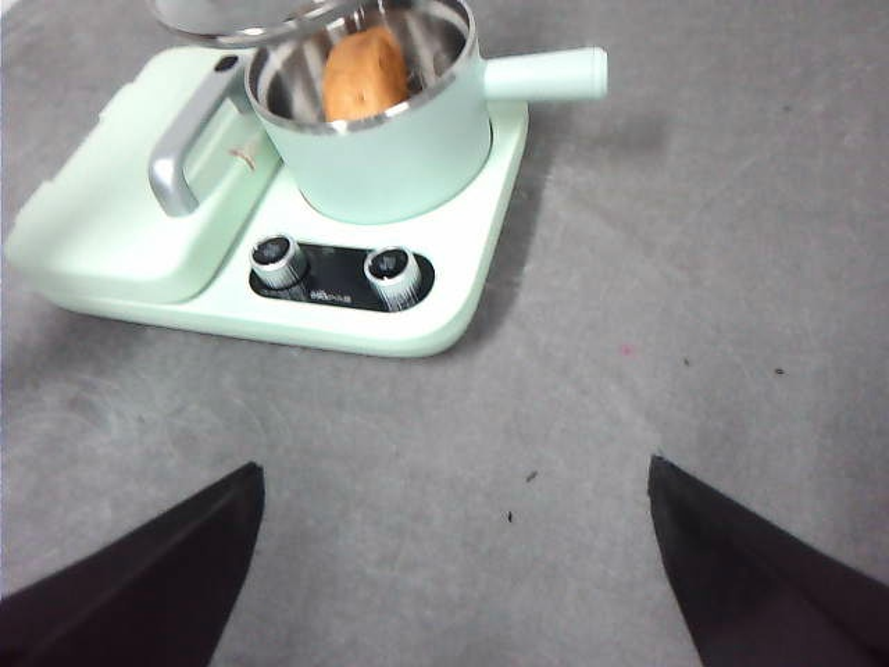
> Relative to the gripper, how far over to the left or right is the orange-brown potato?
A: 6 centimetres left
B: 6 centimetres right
A
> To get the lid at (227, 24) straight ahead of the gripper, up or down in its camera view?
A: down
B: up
B
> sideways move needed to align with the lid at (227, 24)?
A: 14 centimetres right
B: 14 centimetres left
B
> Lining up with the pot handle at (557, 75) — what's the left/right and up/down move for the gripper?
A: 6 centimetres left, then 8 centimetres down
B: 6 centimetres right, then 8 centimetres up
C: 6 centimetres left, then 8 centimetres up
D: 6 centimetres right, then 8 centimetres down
B
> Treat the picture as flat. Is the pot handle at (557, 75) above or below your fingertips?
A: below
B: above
B
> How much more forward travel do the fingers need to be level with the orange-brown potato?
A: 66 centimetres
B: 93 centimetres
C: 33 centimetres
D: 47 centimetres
C
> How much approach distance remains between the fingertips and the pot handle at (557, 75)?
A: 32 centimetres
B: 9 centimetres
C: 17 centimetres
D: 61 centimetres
A
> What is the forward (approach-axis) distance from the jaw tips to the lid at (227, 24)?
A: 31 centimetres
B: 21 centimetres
A
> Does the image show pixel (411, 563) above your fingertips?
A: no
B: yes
A
